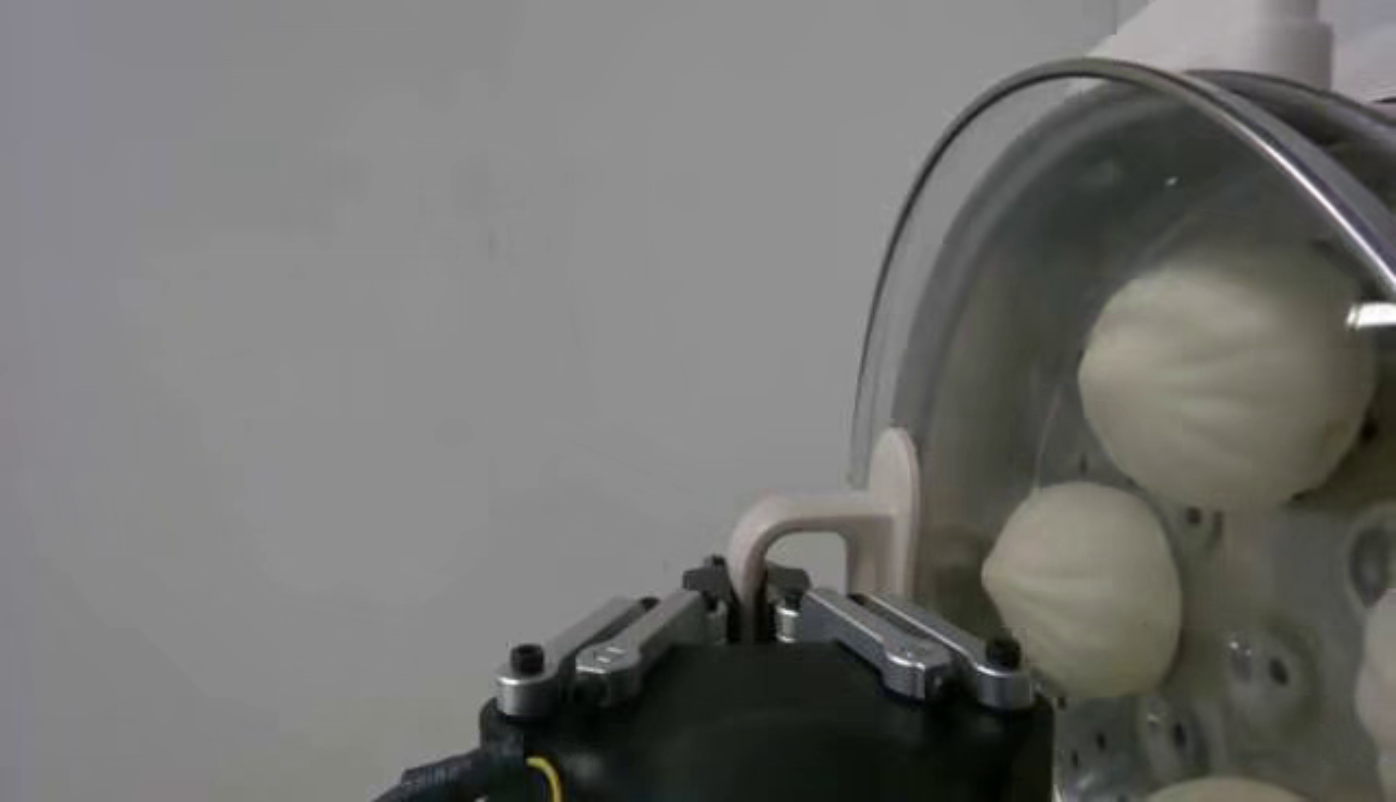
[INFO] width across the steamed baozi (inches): 2.4
